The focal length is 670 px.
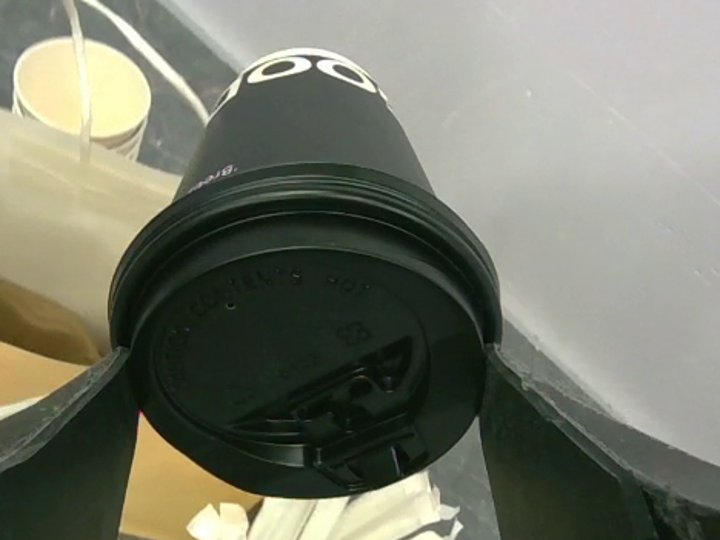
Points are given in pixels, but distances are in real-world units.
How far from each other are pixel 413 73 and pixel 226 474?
0.590m

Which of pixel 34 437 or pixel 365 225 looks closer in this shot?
pixel 34 437

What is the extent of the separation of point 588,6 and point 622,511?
564 millimetres

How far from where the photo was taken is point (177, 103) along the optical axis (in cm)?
70.7

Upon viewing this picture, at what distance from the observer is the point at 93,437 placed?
4.31 inches

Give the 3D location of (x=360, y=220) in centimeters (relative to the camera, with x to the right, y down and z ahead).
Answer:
(0.0, -0.9, 12.8)

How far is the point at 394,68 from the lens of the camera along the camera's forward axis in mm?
692

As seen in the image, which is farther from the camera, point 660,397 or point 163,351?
point 660,397

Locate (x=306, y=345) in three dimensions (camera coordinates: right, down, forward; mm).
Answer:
(-11, 16, 137)

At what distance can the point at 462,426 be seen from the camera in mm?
151

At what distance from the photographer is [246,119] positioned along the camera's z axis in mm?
166

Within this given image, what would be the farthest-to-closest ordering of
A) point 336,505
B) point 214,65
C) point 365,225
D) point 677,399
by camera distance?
1. point 214,65
2. point 677,399
3. point 336,505
4. point 365,225

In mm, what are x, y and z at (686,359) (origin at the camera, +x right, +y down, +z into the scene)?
(322, 89, 673)

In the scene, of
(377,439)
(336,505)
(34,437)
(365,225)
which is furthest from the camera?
(336,505)

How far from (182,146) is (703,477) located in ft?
2.151

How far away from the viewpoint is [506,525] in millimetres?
126

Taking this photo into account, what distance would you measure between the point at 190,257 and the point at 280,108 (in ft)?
0.181

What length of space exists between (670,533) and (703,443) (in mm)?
740

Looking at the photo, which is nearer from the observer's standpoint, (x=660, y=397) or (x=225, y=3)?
(x=660, y=397)

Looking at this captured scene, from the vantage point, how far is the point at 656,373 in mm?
702

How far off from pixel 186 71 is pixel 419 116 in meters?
0.265

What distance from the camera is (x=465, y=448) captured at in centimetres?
62.9

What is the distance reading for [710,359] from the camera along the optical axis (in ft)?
2.163
